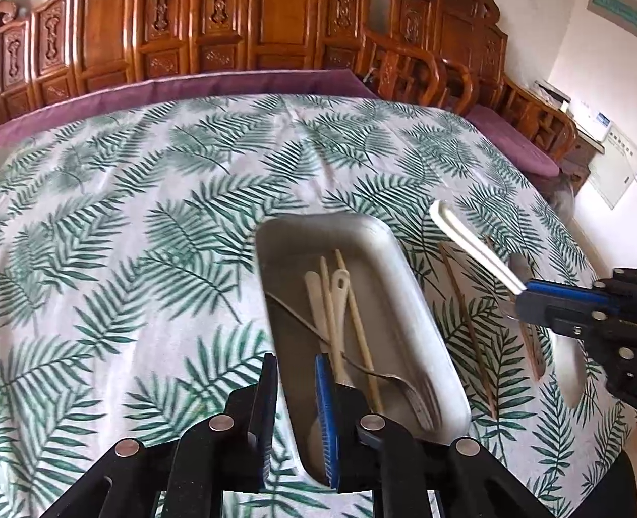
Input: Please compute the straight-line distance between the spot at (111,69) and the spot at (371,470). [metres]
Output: around 1.388 m
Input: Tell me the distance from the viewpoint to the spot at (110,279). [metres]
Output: around 0.253 m
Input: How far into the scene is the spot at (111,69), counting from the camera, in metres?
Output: around 0.846 m
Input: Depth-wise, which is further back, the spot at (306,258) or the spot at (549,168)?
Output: the spot at (549,168)
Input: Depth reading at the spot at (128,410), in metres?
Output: around 0.182 m
